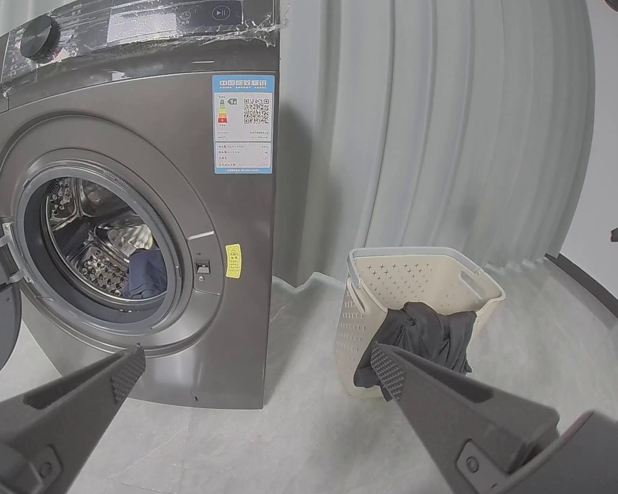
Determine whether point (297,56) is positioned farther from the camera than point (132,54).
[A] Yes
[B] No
A

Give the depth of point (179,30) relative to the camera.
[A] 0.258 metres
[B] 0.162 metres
B

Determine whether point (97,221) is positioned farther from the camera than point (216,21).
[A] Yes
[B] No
A

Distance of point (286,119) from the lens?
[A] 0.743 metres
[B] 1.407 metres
A

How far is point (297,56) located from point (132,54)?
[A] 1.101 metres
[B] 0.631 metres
B

